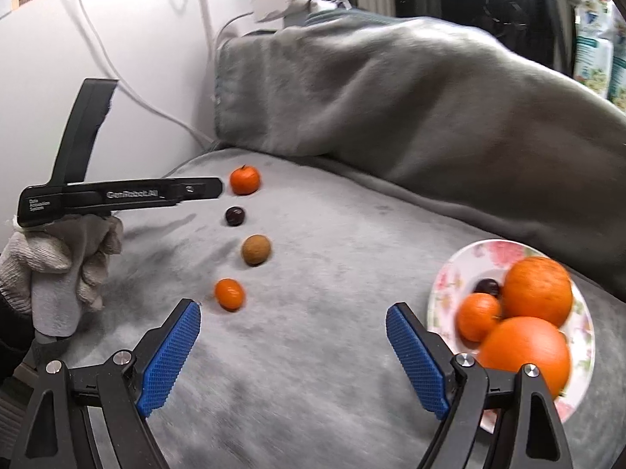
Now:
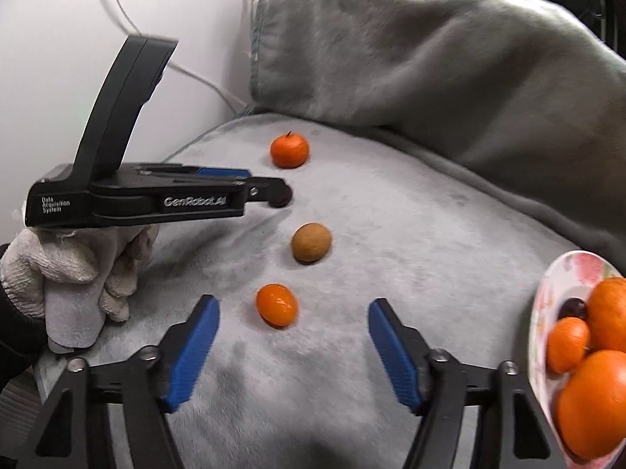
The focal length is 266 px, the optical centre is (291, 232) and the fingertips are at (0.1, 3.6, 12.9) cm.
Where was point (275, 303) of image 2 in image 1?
[227, 291]
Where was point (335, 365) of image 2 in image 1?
[272, 335]
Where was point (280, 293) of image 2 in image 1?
[230, 284]
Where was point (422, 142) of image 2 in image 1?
[356, 165]
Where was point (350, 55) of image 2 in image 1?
[292, 97]
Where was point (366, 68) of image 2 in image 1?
[305, 107]
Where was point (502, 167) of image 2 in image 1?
[423, 178]
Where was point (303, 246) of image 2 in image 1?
[249, 252]
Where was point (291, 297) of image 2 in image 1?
[240, 288]
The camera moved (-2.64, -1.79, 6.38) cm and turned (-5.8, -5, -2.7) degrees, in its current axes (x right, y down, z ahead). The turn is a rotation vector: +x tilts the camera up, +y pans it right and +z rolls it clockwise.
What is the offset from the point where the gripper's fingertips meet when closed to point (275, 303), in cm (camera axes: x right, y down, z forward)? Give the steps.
Match in image 1: (227, 291)
Lens distortion: small
With the camera's turn undone = (227, 291) rotated by (5.8, 5, 2.7) degrees = (250, 260)
Parallax in y = 260 - 303 = -43 px
Pixels from centre = 260 - 232 = 28 px
Depth = (focal length × move down - pixels from centre × move ahead) / parallax = (266 × (-1.79) - 28 × 6.38) / (-43) = (-476.14 - 178.64) / (-43) = -654.78 / (-43) = 15.2 cm
Right of the camera = (x - centre x) × depth / focal length = (275 - 291) × 15.2 / 266 = -0.9 cm
Down from the camera = (y - centre y) × depth / focal length = (303 - 232) × 15.2 / 266 = 4.1 cm
From the fingertips = (right, down, depth) - fingertips = (-0.9, 4.1, 15.2) - (0.1, 3.6, 12.9) = (-1.0, 0.5, 2.3) cm
Between the fingers? no
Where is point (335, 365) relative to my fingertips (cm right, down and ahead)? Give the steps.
Match in image 1: (272, 335)
Lens distortion: too large to triangulate
Depth ≈ 13.9 cm
Right of the camera ≈ 2.6 cm
Down from the camera ≈ 7.7 cm
From the fingertips = (right, down, depth) - fingertips = (2.6, 7.7, 13.9) - (0.1, 3.6, 12.9) = (2.5, 4.1, 1.0) cm
Between the fingers? no
